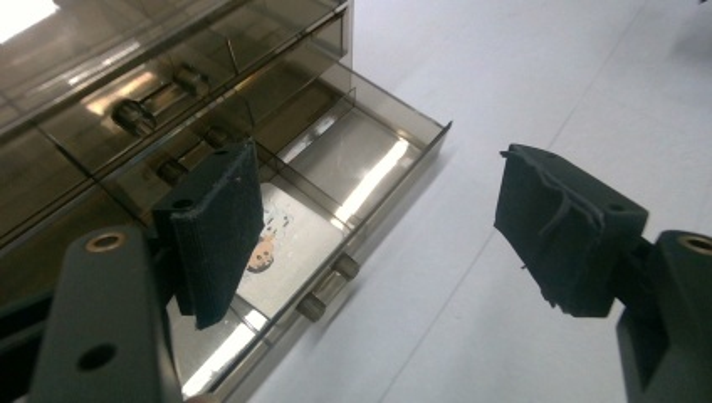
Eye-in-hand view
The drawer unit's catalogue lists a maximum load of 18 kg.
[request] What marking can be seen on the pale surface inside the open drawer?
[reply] A small brown cartoon-like figure
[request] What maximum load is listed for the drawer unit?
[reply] The drawer unit's listed maximum load is 18 kg.
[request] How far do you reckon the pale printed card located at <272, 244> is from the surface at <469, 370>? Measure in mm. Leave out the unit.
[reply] 113
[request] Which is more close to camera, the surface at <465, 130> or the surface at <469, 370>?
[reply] surface at <469, 370>
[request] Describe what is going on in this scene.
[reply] A gripper with two dark, padded fingers is held open above a white surface. On the left is a see-through, smoky-tinted drawer unit with one drawer pulled out, and a pale piece with a small printed picture lies inside it.
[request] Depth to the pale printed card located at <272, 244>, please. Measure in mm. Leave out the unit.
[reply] 191
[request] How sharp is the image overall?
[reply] Somewhat soft and grainy
